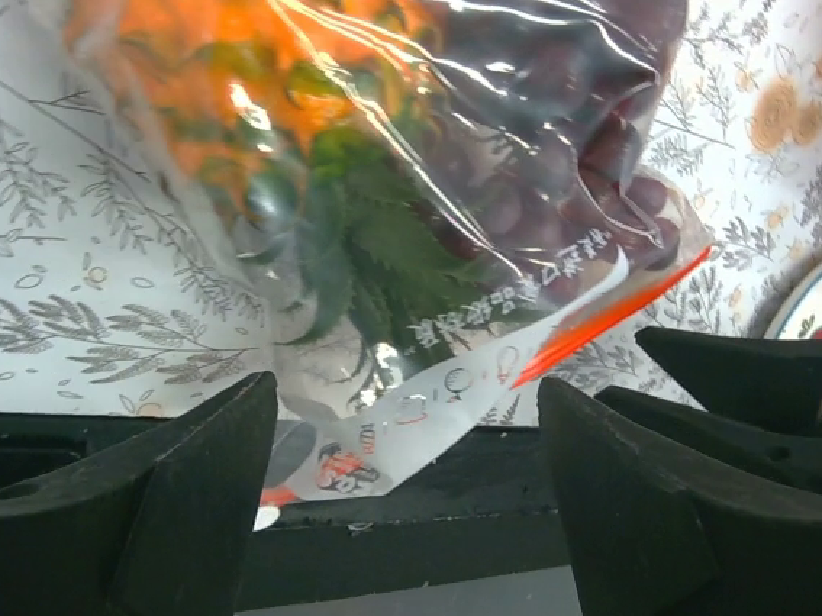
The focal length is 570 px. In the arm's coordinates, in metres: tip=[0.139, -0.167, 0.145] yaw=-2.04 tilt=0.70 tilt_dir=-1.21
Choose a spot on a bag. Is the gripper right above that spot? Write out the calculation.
Bag: at (400, 150)
Spot straight below the gripper: (375, 363)
Offset right in the image: about 0.010 m
Offset up in the image: about 0.058 m
Image right, in the arm's axes = (cos(yaw), sin(yaw)) = (cos(-2.04), sin(-2.04)) = (-0.452, -0.892)
Image up, in the arm's axes = (-sin(yaw), cos(yaw)) = (0.892, -0.452)
Move = offset right * image right + offset up * image up = 0.010 * (-0.452, -0.892) + 0.058 * (0.892, -0.452) = (0.047, -0.035) m
Goal = tip + move = (0.139, -0.167) + (0.047, -0.035) = (0.186, -0.202) m
Distance to move = sqrt(0.047^2 + (-0.035)^2) = 0.059 m
Lined up (within 0.02 m)? 0.059 >= 0.02, so no
